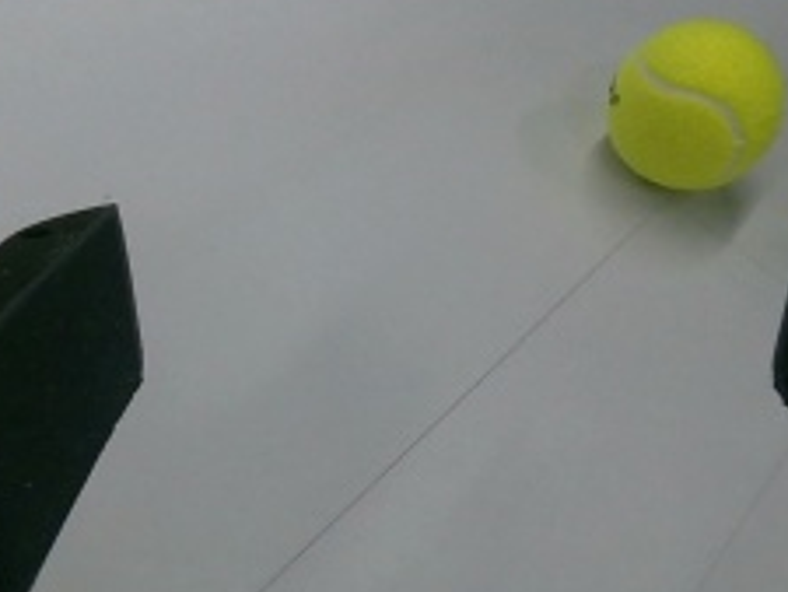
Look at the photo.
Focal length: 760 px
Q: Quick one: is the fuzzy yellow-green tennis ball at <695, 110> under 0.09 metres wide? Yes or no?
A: yes
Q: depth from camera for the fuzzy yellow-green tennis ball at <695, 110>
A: 0.277 metres
